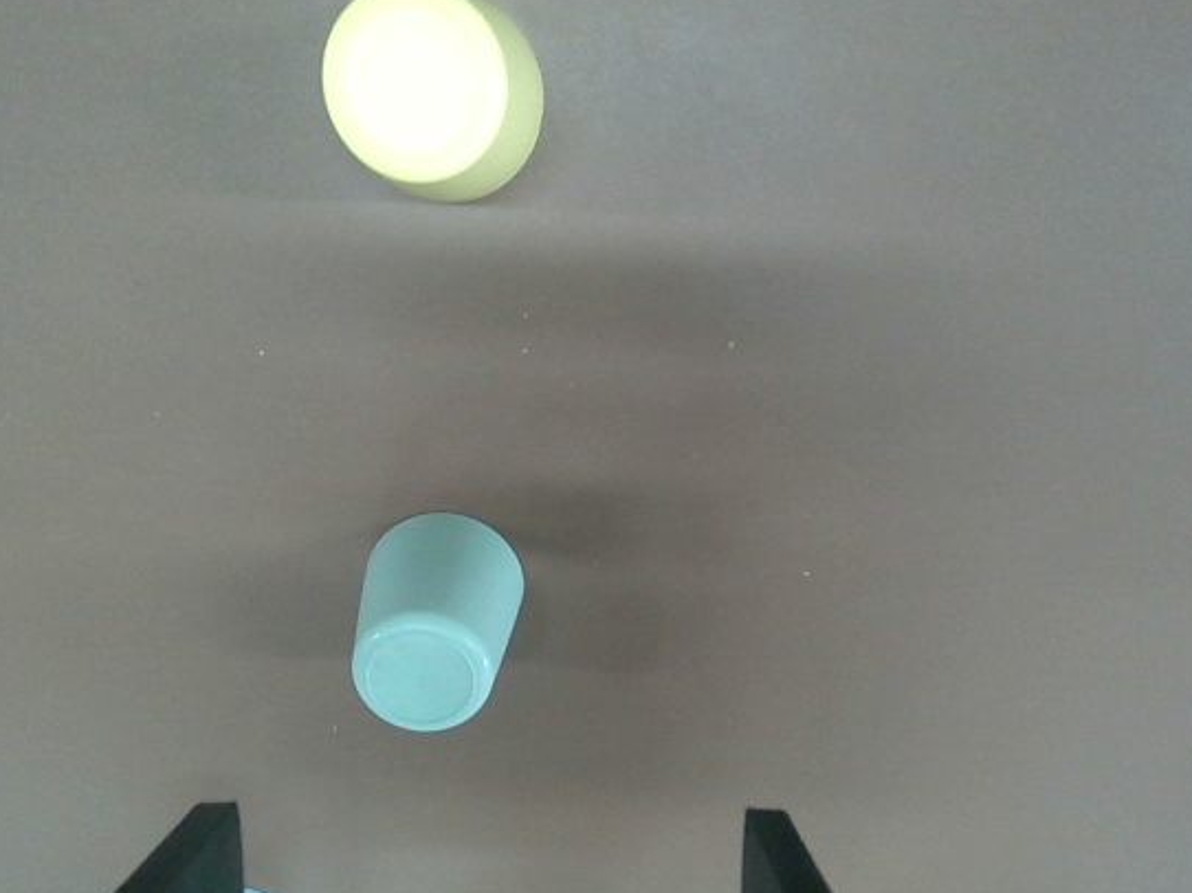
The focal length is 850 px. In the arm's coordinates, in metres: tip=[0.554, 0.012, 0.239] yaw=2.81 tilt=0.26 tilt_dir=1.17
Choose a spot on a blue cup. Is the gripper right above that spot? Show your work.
Blue cup: pixel (443, 592)
Spot straight below the gripper: (537, 455)
Error right in the picture ≈ -0.038 m
Error up in the picture ≈ -0.038 m
Picture right, in the arm's axes = (cos(yaw), sin(yaw)) = (cos(2.81), sin(2.81)) = (-0.946, 0.326)
Picture up, in the arm's axes = (-sin(yaw), cos(yaw)) = (-0.326, -0.946)
Move = error right × picture right + error up × picture up = -0.038 × (-0.946, 0.326) + (-0.038) × (-0.326, -0.946) = (0.048, 0.024) m
Target = tip + move = (0.554, 0.012) + (0.048, 0.024) = (0.602, 0.036) m
Distance to move = √(0.048² + 0.024²) = 0.054 m
Lined up (within 0.02 m)? 0.054 ≥ 0.02, so no
